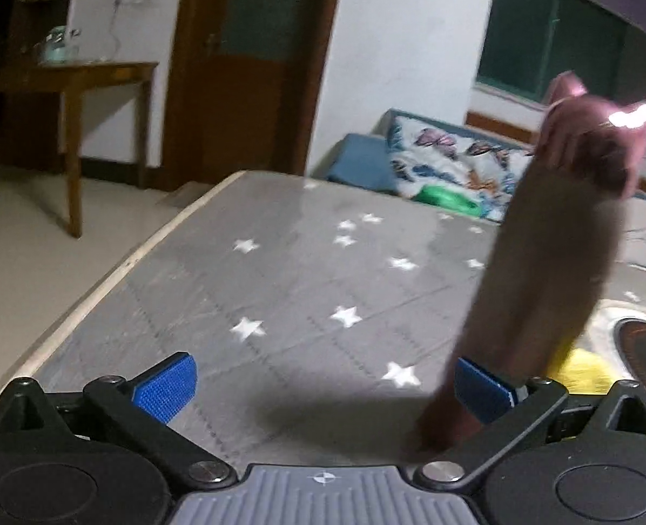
more distant of the surface at <476, 26> / the surface at <183, 138> = the surface at <183, 138>
depth to the surface at <465, 110> = 7.4 feet
Euclidean the surface at <379, 65>–the surface at <49, 179> = 8.1 feet
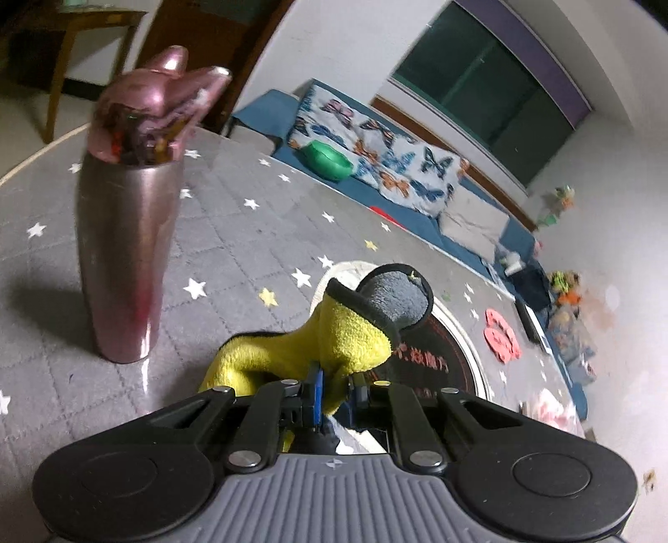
more distant of the surface at <368, 154> / the surface at <573, 179> = the surface at <573, 179>
depth to the surface at <402, 121> = 7.5 feet
Euclidean the surface at <402, 121>–the surface at <141, 431> = 8.9 feet
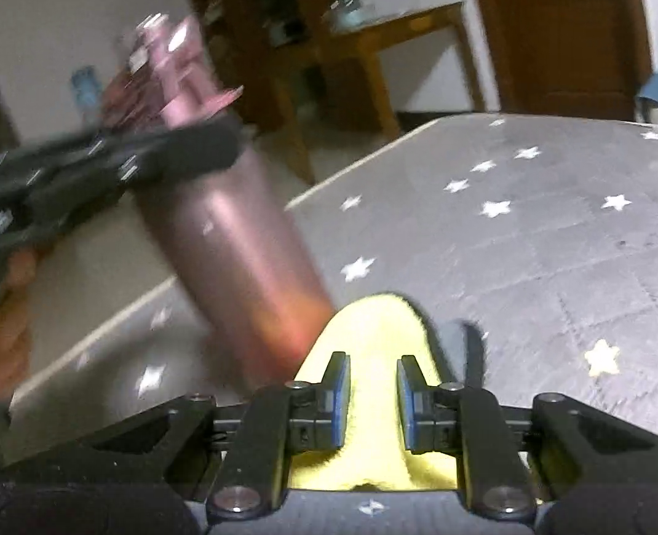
more distant of the surface at <436, 78> / the surface at <275, 446> = the surface at <436, 78>
depth to the surface at <536, 369> = 0.8 feet
Euclidean the surface at <536, 369>–the surface at <436, 78> = 10.0 feet
